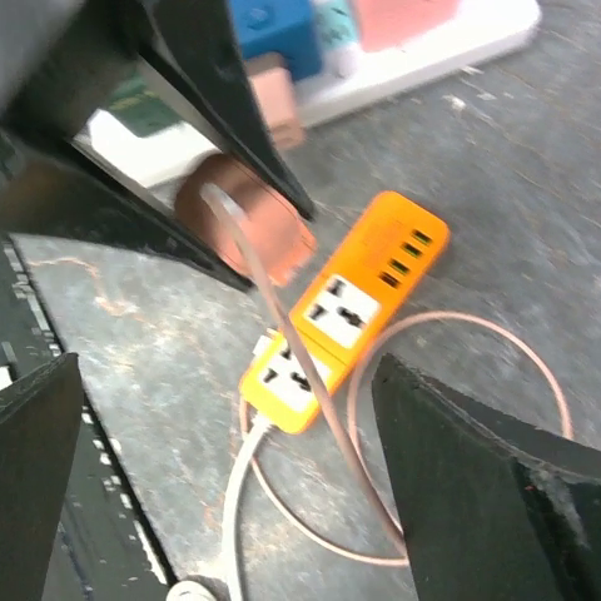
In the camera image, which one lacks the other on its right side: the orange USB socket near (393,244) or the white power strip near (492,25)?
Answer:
the white power strip
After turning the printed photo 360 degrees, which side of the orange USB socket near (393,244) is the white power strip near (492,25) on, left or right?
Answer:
right
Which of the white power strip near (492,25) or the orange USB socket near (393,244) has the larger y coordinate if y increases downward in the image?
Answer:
the orange USB socket
